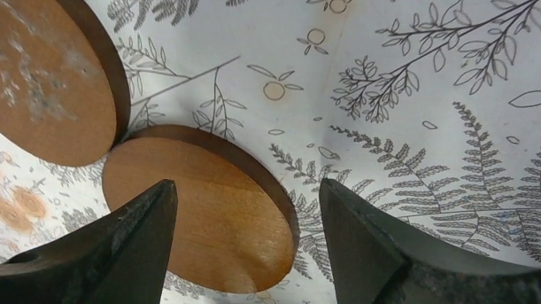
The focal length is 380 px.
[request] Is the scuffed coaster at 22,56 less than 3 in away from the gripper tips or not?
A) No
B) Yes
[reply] A
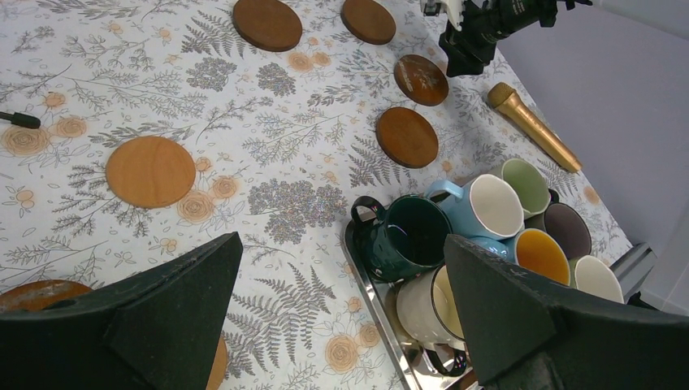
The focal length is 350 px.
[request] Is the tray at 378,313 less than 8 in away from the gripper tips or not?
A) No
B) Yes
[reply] A
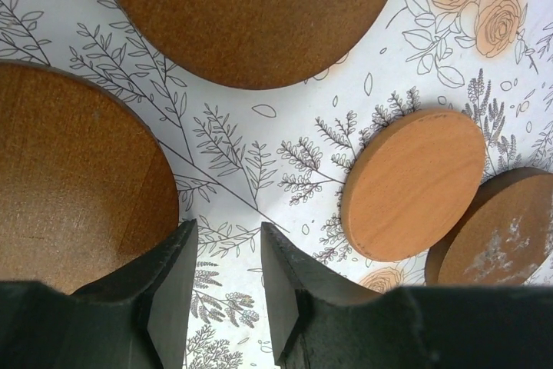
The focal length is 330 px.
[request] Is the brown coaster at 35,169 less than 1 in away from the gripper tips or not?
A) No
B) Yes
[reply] A
